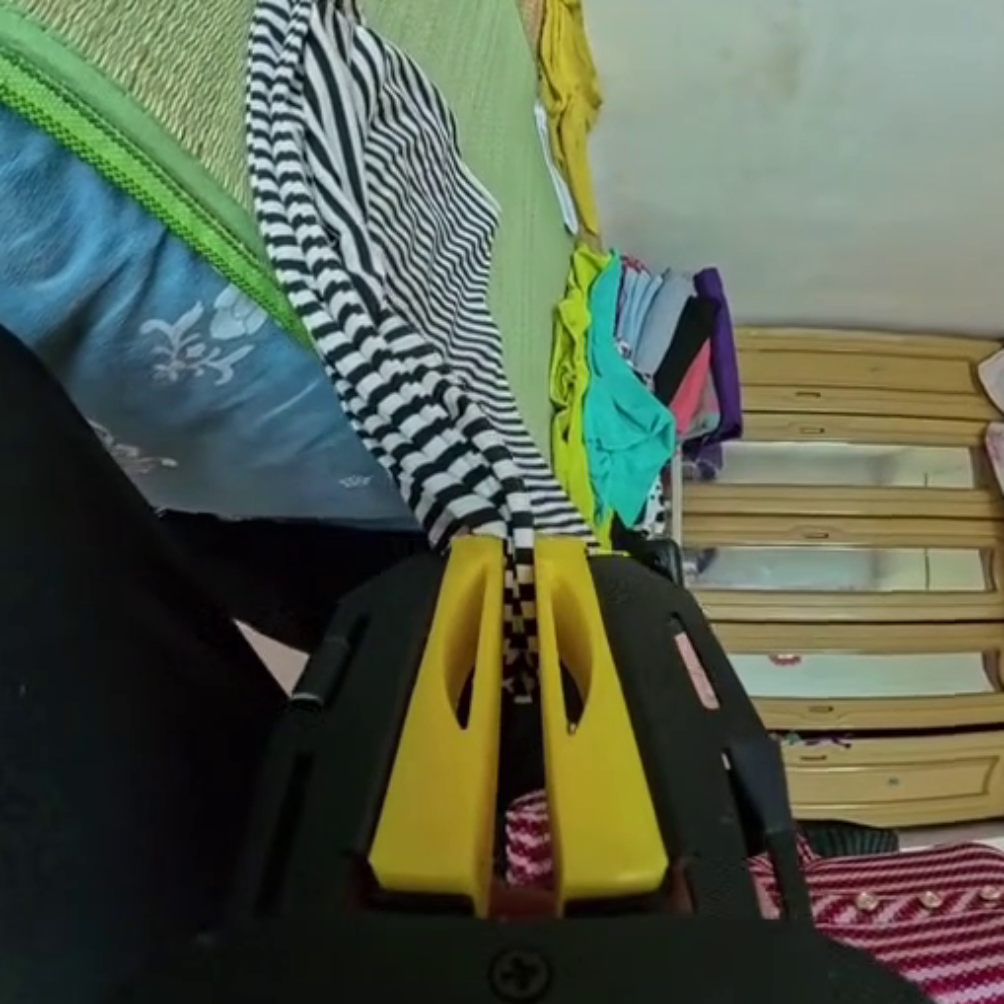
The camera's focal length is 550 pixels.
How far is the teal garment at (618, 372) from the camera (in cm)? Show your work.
Real size ≈ 68.3 cm
Endpoints: (602, 271), (642, 512)
Apparent size = √((642 - 602)² + (512 - 271)²) = 244 px
Distance from the camera = focal length × real size / apparent size = 550 × 68.3 / 244 = 154.0 cm
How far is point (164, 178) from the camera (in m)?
0.18
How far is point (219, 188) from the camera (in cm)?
21.9
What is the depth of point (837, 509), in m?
2.25
